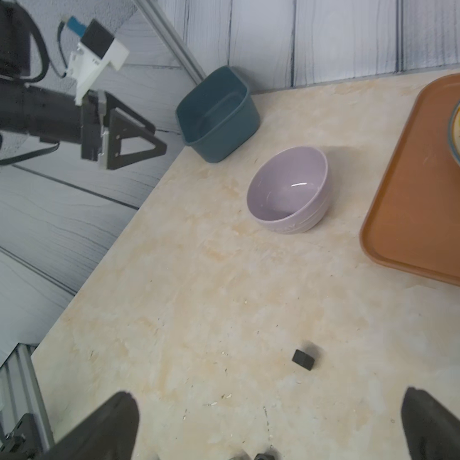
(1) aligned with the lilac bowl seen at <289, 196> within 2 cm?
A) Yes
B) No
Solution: B
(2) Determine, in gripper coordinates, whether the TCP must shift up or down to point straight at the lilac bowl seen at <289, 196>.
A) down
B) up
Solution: A
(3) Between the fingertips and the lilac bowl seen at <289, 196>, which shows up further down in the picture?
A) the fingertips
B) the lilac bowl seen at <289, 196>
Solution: A
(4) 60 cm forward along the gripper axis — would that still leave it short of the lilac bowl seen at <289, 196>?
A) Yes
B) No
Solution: B
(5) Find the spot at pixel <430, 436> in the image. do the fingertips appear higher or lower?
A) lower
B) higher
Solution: B
